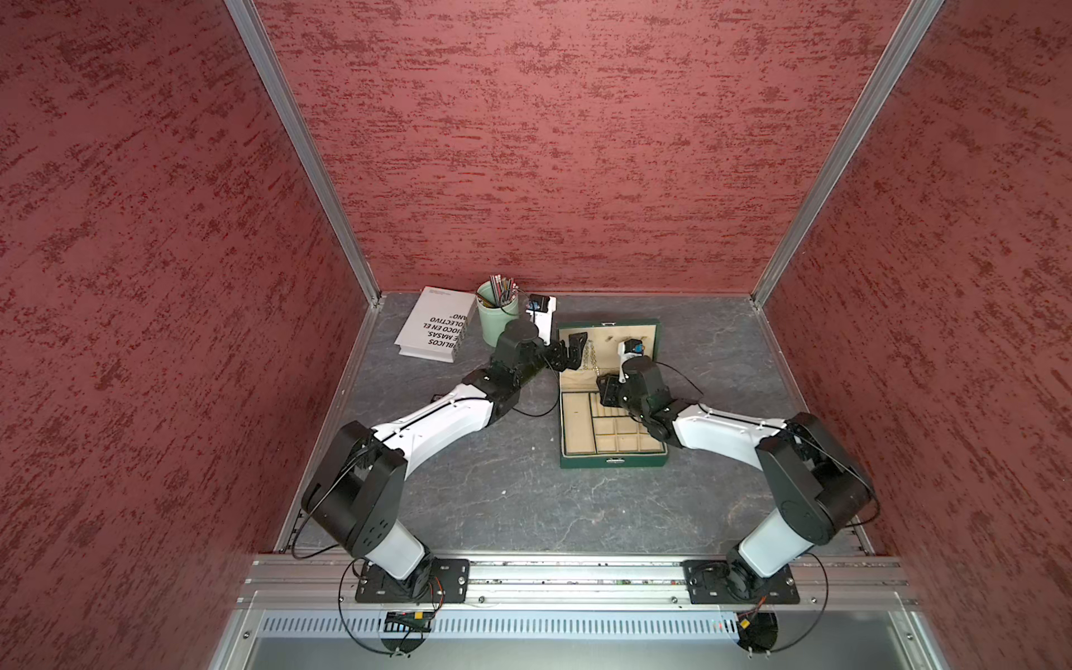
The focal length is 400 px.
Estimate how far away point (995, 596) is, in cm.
61.9
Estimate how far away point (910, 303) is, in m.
0.755
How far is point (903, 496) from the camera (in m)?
0.767
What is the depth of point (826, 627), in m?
0.704
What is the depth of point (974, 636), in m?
0.640
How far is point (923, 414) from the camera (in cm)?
72.7
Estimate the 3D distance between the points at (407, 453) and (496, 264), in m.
0.792
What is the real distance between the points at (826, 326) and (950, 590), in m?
0.544
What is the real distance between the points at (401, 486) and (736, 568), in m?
0.559
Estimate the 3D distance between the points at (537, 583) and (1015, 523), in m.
0.747
